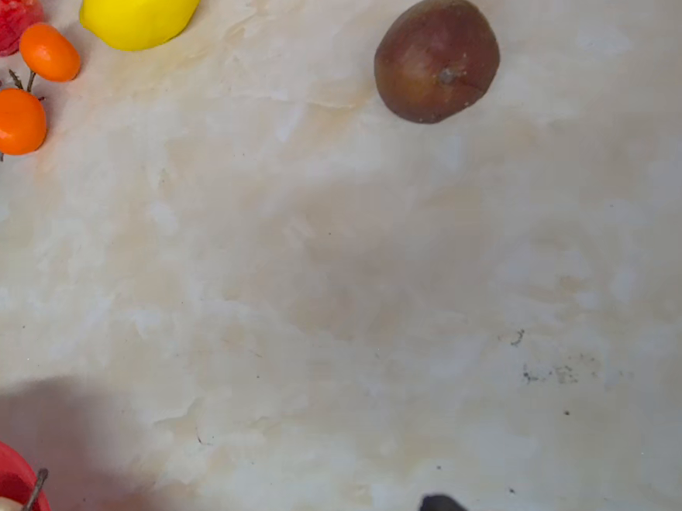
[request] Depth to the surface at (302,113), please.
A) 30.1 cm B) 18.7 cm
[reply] A
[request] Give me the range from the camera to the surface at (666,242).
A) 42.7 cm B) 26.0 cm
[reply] B
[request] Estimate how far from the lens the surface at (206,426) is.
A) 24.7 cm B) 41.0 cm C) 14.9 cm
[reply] A
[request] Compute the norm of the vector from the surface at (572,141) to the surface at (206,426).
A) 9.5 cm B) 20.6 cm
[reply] B
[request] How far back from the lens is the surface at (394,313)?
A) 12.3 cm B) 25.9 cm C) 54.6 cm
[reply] B
